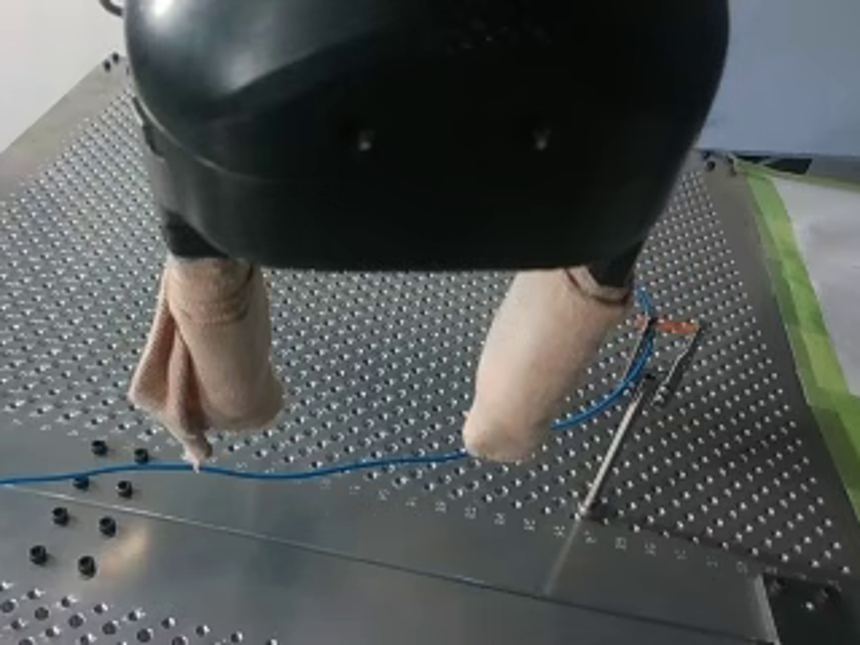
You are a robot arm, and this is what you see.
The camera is 42.7 cm above the table.
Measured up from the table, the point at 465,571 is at 0.0 cm.
